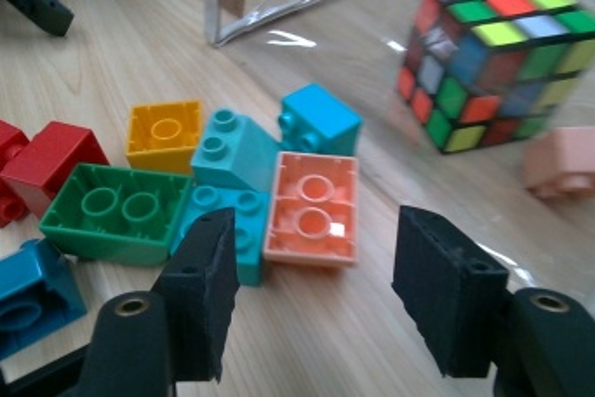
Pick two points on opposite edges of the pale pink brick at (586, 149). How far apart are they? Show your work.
Actual span ~ 2.7 cm
Edges: (585, 126), (589, 194)
Span in pixels = sqrt((589 - 585)**2 + (194 - 126)**2) = 68 px
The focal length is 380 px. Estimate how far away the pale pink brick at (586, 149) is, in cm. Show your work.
Depth = focal length * actual span / span in pixels = 380 * 2.7 / 68 = 15.1 cm
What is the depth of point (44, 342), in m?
0.134
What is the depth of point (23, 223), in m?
0.162
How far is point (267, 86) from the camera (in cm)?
21.7
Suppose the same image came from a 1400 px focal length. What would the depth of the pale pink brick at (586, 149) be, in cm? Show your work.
Depth = focal length * actual span / span in pixels = 1400 * 2.7 / 68 = 55.6 cm
